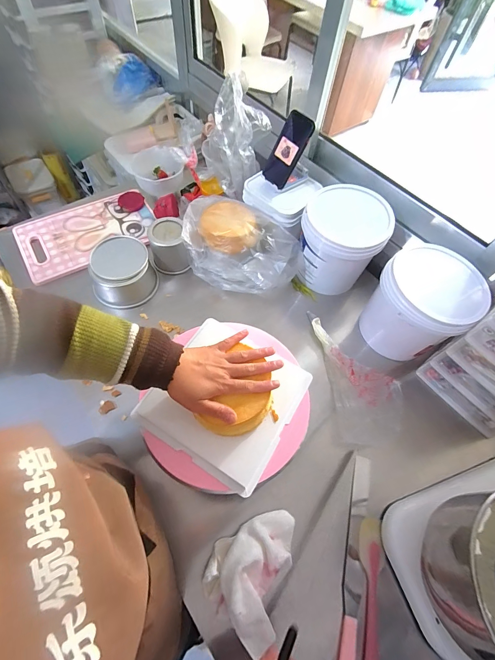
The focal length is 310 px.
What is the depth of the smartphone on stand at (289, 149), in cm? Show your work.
Edge pixels: (305, 115), (270, 182)
Real size: about 18.4 cm
Size in pixels = sqrt((305 - 270)^2 + (182 - 115)^2) = 76 px
Depth = focal length * real size / size in pixels = 310 * 18.4 / 76 = 75.1 cm
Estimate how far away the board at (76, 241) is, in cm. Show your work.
Edge pixels: (22, 258), (152, 209)
Real size: about 38.6 cm
Size in pixels = sqrt((152 - 22)^2 + (258 - 209)^2) = 139 px
Depth = focal length * real size / size in pixels = 310 * 38.6 / 139 = 86.1 cm
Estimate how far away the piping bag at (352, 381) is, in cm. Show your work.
Edge pixels: (318, 318), (351, 447)
Real size: about 30.1 cm
Size in pixels = sqrt((351 - 318)^2 + (447 - 318)^2) = 133 px
Depth = focal length * real size / size in pixels = 310 * 30.1 / 133 = 70.2 cm
